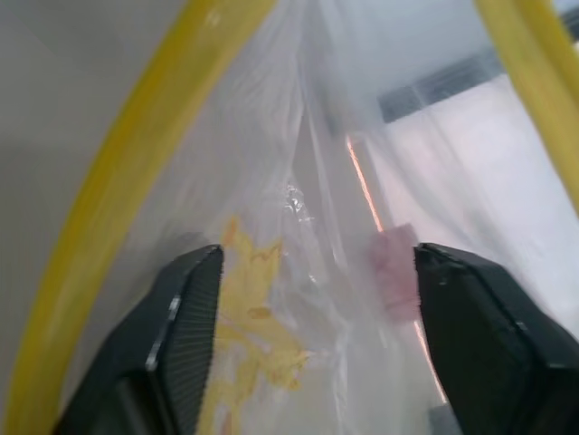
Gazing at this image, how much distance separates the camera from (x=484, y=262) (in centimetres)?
8.0

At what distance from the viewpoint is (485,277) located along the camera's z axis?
0.072 metres

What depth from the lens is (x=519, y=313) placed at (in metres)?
0.065

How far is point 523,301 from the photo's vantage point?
0.224 ft

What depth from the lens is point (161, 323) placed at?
0.210 feet

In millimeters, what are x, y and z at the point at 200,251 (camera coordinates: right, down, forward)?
(-20, 8, 85)

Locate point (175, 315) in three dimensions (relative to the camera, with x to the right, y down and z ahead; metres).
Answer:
(-0.020, 0.018, 0.066)

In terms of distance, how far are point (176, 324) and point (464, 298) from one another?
0.188 feet

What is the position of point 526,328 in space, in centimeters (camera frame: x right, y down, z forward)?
(4.2, 1.9, 6.1)

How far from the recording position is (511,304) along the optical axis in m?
0.066

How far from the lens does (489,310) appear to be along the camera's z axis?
6.6cm

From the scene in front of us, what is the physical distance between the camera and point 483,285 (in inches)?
2.77

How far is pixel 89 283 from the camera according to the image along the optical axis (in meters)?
0.072
